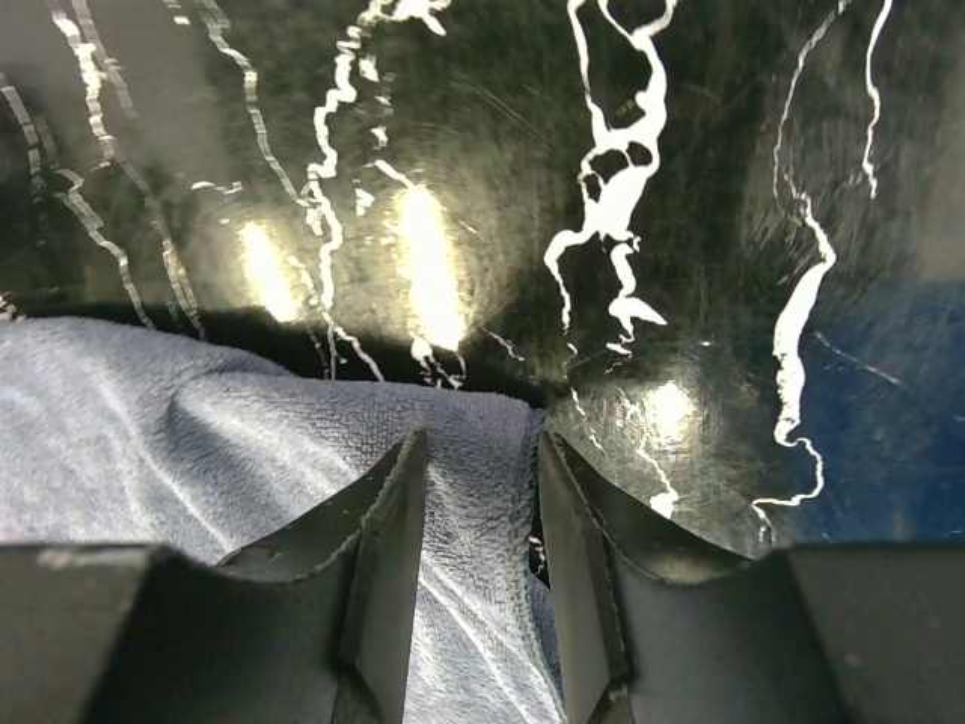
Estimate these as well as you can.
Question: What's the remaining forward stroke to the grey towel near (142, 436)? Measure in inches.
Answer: About 0.4 inches along the axis.

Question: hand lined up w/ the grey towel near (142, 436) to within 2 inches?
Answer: no

